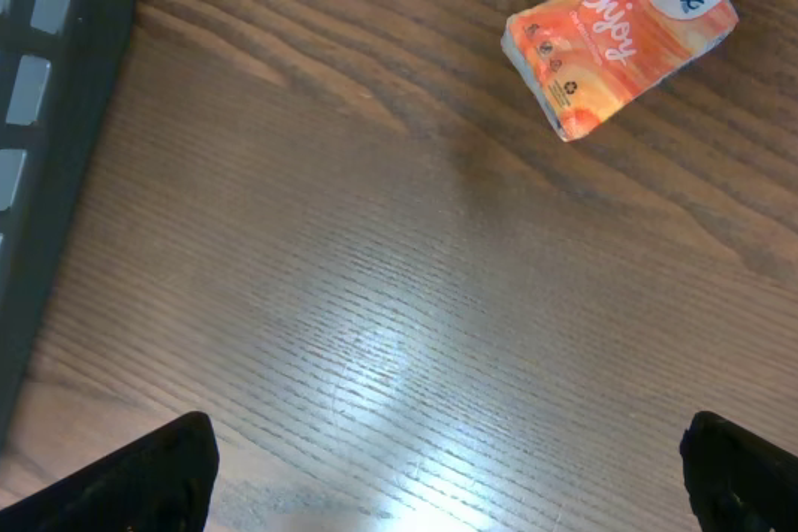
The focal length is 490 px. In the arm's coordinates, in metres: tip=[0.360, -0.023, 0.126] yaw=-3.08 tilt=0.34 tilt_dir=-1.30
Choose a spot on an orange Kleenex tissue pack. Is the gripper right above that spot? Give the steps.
Orange Kleenex tissue pack: pixel (592, 50)
Going straight down, the gripper lands at: (464, 306)
Error right in the image ≈ 0.048 m
Error up in the image ≈ 0.104 m
Image right, in the arm's axes = (cos(yaw), sin(yaw)) = (cos(-3.08), sin(-3.08)) = (-0.998, -0.062)
Image up, in the arm's axes = (-sin(yaw), cos(yaw)) = (0.062, -0.998)
Move = error right × image right + error up × image up = 0.048 × (-0.998, -0.062) + 0.104 × (0.062, -0.998) = (-0.041, -0.107) m
New position = tip + move = (0.360, -0.023) + (-0.041, -0.107) = (0.319, -0.130) m
Length of the move = √((-0.041)² + (-0.107)²) = 0.115 m
Lined up (within 0.02 m)? 0.115 ≥ 0.02, so no
